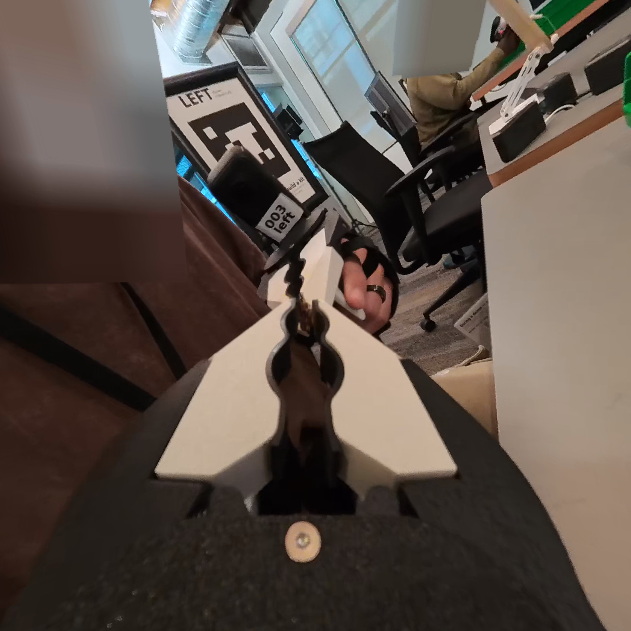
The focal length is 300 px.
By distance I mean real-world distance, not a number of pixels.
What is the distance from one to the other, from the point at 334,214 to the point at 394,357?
0.166 metres

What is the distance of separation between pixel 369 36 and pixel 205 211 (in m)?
5.364

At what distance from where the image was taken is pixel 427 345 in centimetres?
148.8

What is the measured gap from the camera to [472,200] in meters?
1.142

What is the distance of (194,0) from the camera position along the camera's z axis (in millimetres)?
2815

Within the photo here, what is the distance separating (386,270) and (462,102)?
80.81 inches

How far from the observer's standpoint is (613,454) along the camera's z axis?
0.164 metres

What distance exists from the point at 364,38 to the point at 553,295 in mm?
5451

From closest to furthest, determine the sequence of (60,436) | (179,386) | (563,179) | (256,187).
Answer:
(179,386), (60,436), (256,187), (563,179)

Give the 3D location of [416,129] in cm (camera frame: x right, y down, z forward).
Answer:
(62.6, -116.0, 201.4)

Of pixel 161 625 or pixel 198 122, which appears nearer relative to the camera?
pixel 161 625

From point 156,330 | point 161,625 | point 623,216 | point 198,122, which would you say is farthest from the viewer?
point 198,122

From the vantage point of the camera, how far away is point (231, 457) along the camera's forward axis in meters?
0.064

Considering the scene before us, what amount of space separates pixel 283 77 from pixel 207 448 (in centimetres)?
562.6

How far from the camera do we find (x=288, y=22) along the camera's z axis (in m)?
4.370

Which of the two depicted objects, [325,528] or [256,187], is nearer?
[325,528]

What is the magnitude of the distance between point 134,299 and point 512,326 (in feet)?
1.081

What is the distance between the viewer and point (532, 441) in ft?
0.638

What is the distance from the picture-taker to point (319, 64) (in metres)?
4.614

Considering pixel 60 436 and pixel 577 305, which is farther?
pixel 577 305

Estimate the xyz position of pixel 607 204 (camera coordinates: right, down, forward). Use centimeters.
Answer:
(32.1, -12.0, 35.3)

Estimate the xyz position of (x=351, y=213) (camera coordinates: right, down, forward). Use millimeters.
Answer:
(507, -1485, 4606)

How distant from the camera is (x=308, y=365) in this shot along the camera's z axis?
33.8 cm
